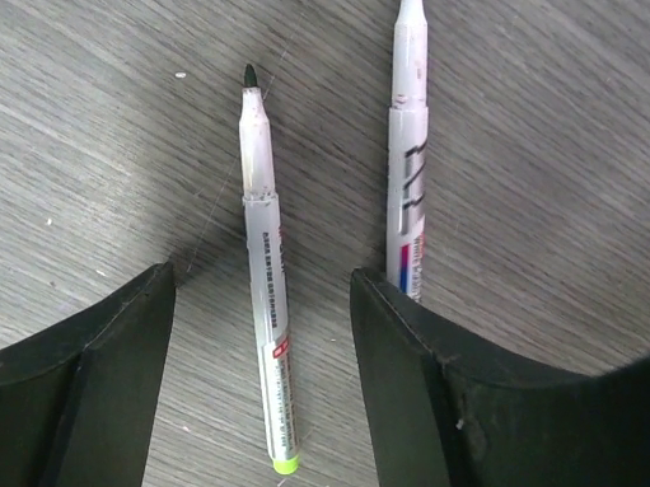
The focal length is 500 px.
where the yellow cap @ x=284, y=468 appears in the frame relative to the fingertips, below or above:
Below.
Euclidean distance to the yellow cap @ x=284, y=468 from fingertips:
72 millimetres.
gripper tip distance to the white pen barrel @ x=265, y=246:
14 millimetres.
